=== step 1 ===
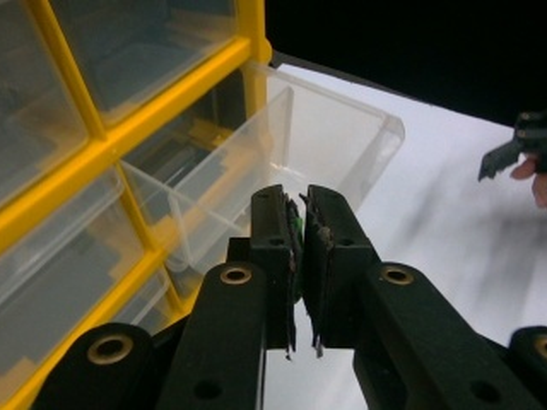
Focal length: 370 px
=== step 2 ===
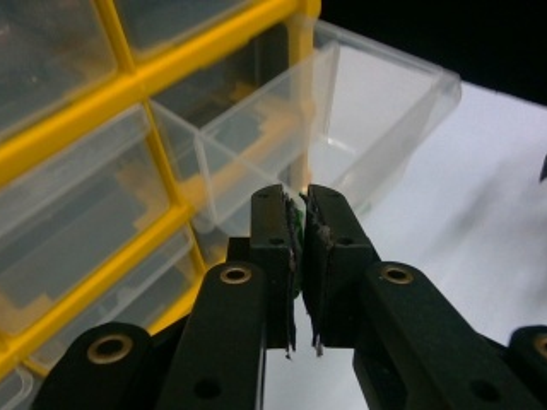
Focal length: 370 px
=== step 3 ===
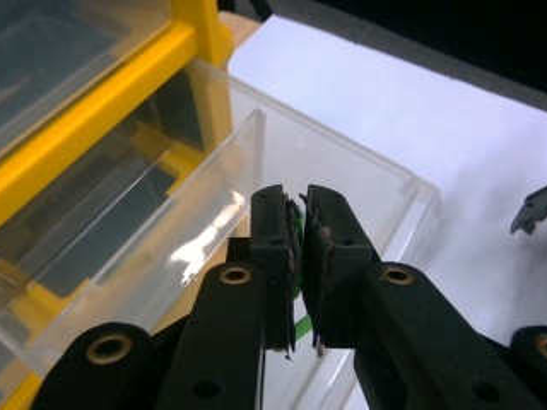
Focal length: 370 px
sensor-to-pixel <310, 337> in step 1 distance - 330 mm.
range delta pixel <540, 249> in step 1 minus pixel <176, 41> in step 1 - 188 mm.
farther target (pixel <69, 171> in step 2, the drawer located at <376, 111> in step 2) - The drawer located at <376, 111> in step 2.
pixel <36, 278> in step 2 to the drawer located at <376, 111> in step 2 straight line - 217 mm.
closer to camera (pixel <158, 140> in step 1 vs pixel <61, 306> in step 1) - Pixel <61, 306> in step 1.
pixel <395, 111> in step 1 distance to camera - 539 mm.
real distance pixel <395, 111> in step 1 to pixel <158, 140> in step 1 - 390 mm.
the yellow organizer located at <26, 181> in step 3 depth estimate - 111 mm.
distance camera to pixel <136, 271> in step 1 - 239 mm.
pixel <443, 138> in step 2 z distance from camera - 450 mm.
